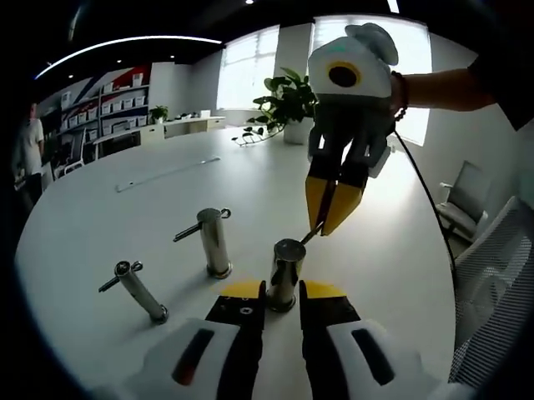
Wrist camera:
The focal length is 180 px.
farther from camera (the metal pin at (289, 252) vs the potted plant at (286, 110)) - the potted plant
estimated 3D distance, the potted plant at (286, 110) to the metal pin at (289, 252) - 0.67m
